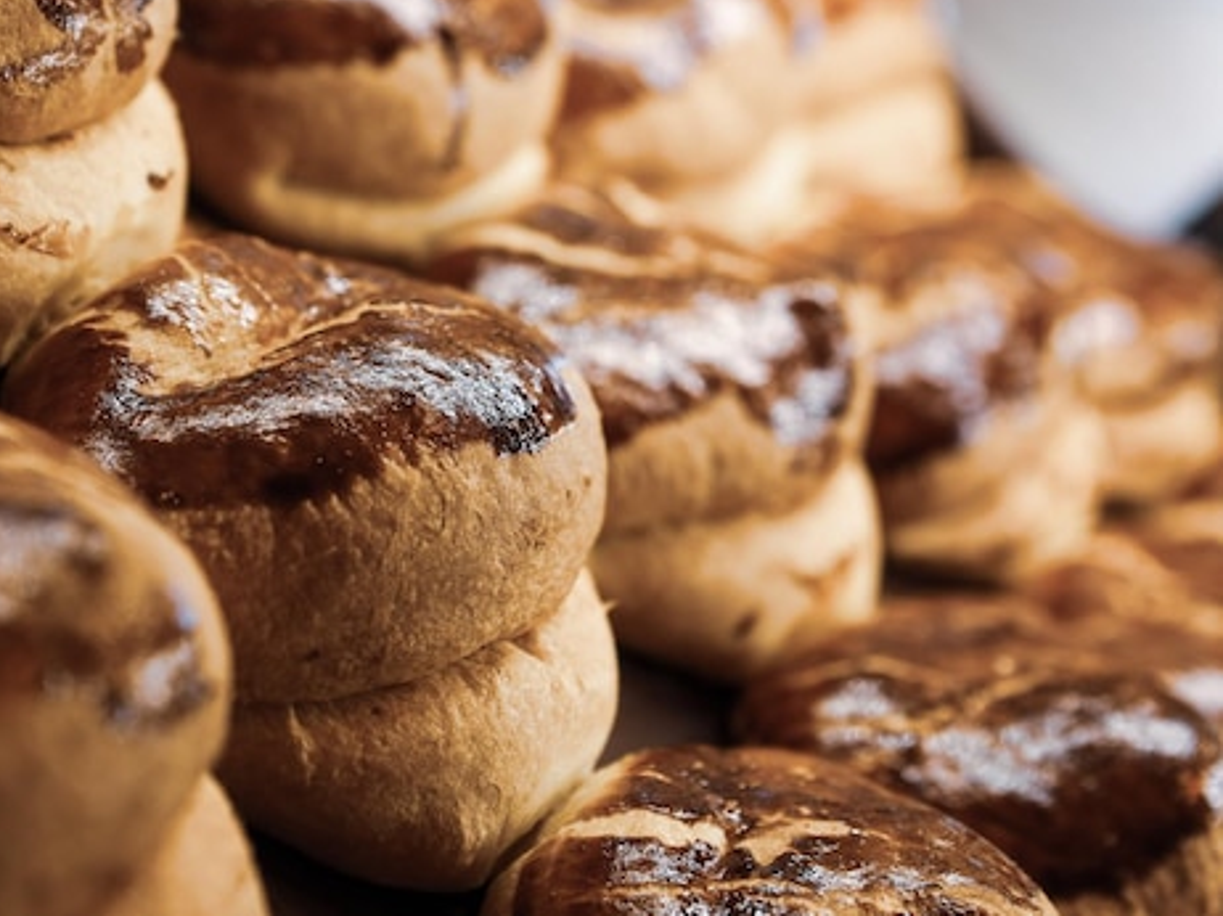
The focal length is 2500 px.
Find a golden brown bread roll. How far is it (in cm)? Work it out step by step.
Position in the image: (334, 454)
Edge pixels: (54, 332), (578, 570)
Size in the image = sqrt((578 - 54)^2 + (570 - 332)^2) = 576 px
True size: about 8.5 cm
Depth = focal length * true size / size in the image = 2500 * 8.5 / 576 = 36.9 cm
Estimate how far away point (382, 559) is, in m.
0.362
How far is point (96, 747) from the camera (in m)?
0.296
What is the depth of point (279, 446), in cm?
35.9
